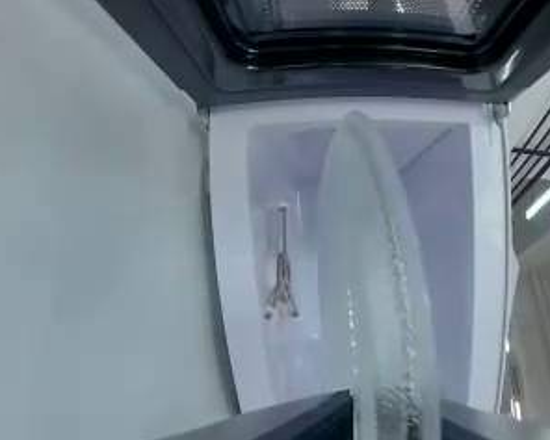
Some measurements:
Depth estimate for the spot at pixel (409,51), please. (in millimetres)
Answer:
Looks like 148 millimetres.
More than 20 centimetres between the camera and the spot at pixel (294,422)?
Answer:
No
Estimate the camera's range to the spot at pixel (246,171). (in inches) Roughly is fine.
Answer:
The camera is 9 inches from the spot at pixel (246,171).
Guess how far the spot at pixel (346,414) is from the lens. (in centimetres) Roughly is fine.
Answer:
That's 9 centimetres.
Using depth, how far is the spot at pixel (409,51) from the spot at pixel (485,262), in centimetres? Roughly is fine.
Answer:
It comes to 16 centimetres.
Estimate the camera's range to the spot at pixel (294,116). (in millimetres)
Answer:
The spot at pixel (294,116) sits about 215 millimetres away.
